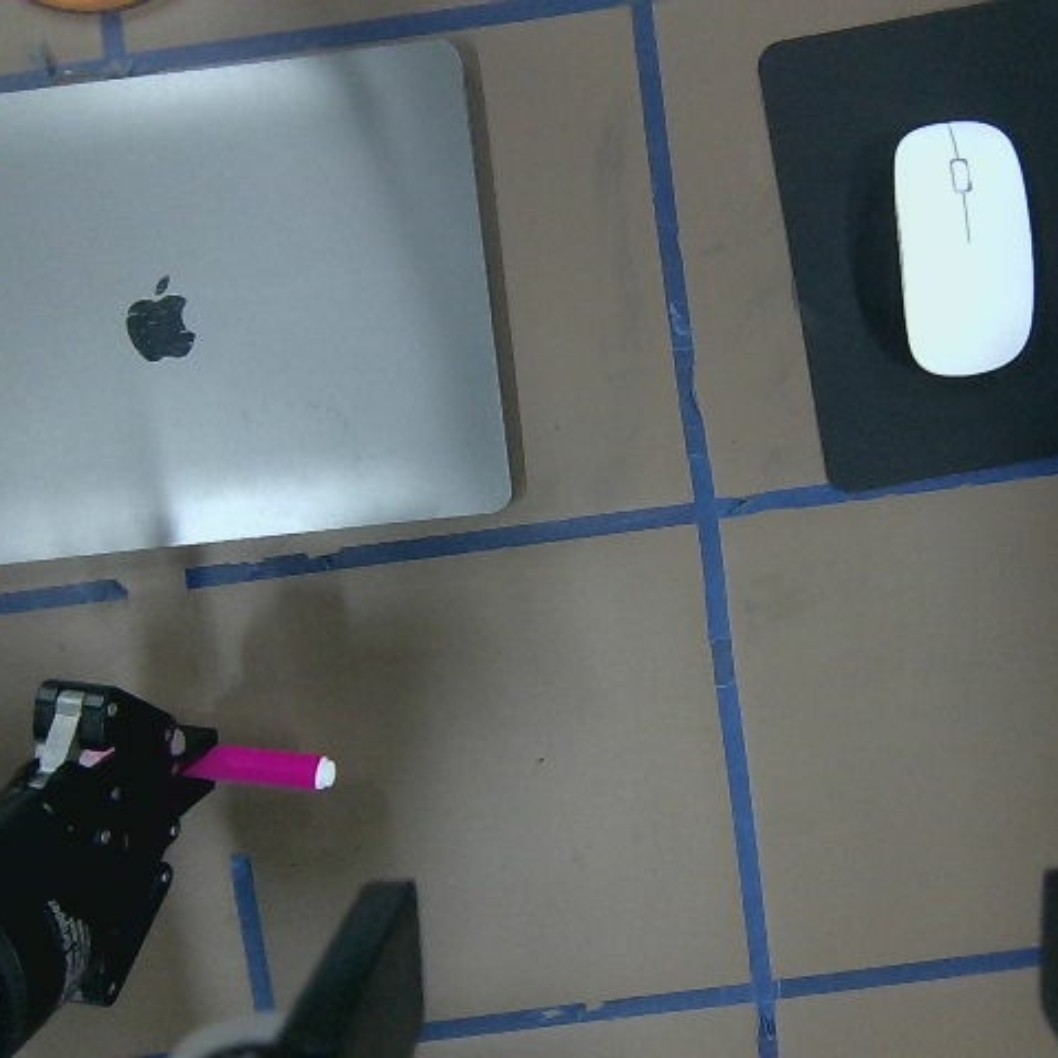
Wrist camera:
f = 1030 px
Prompt: How far into the scene is the mouse at x=959, y=181, counting from the camera? Tell me briefly.
Response: Maybe 0.452 meters.

Prompt: What is the maximum extent of the mouse at x=959, y=181? Tell me briefly.
Response: Probably 0.112 meters.

Prompt: What would you say the width of the mouse at x=959, y=181 is? Answer in a sentence.
Response: My estimate is 0.058 meters.

